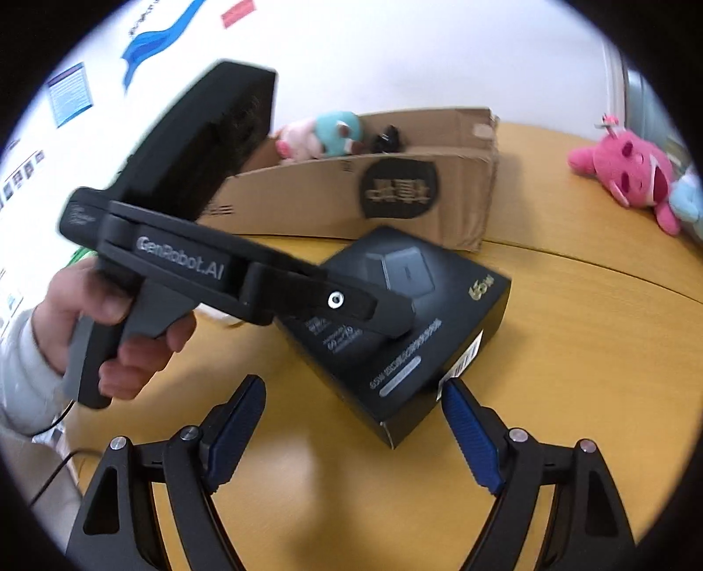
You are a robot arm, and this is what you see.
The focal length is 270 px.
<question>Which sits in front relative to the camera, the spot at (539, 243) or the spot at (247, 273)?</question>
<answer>The spot at (247, 273), by the look of it.</answer>
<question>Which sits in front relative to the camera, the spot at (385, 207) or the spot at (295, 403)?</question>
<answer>The spot at (295, 403), by the look of it.</answer>
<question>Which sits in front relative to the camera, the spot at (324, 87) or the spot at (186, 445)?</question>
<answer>The spot at (186, 445), by the look of it.</answer>
